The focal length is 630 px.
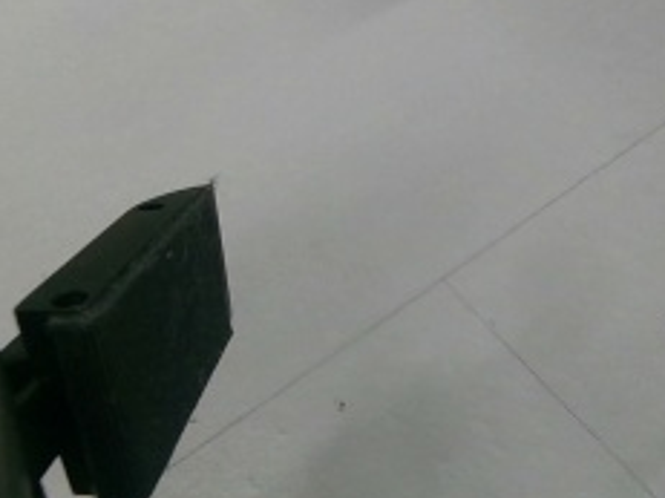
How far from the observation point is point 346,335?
0.511 ft

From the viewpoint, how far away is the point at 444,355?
0.149 metres

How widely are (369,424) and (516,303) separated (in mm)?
48

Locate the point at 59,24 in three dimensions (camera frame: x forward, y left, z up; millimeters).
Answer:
(246, 97, 81)

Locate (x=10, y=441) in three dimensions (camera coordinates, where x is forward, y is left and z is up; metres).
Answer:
(0.065, 0.032, -0.019)

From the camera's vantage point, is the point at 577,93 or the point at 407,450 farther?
the point at 577,93

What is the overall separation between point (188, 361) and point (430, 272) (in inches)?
3.22

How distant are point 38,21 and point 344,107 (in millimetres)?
125

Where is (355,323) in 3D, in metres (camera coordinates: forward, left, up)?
(0.157, -0.006, -0.019)

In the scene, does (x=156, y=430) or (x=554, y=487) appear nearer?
(x=156, y=430)

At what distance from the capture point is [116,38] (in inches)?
9.31

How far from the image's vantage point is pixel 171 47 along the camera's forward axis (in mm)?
230

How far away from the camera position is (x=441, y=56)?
0.686 ft

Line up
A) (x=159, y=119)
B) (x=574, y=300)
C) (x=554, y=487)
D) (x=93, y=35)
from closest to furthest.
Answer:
(x=554, y=487) → (x=574, y=300) → (x=159, y=119) → (x=93, y=35)

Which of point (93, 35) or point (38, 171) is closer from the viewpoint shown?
point (38, 171)

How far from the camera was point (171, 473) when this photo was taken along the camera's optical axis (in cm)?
14.2

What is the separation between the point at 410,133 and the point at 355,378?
0.265ft

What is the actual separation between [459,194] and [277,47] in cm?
8.9

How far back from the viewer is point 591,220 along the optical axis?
0.539 ft

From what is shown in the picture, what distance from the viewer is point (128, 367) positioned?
3.18 inches

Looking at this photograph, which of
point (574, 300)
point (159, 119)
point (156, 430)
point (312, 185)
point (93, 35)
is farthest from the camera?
point (93, 35)

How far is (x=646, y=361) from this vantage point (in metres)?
0.139
